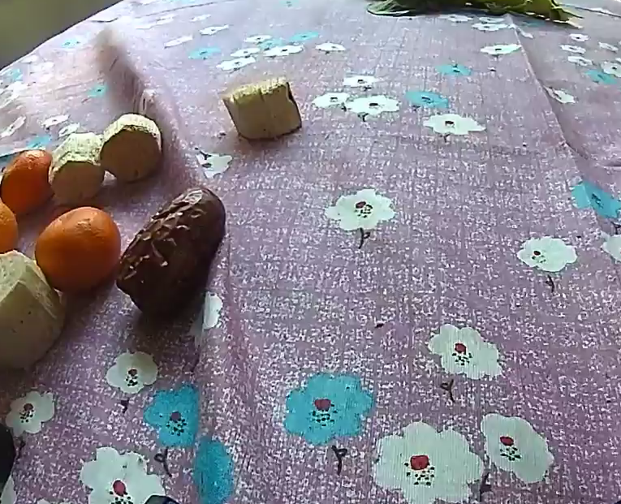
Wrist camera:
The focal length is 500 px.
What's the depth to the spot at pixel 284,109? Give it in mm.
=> ~237 millimeters.
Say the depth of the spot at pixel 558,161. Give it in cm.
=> ~20.2 centimeters.
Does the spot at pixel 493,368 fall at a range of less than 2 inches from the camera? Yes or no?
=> No.
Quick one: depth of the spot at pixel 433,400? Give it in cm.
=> ~12.4 centimeters.
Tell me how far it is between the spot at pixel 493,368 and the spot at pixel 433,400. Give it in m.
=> ~0.020 meters.
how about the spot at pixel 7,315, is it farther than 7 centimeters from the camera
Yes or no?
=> Yes.
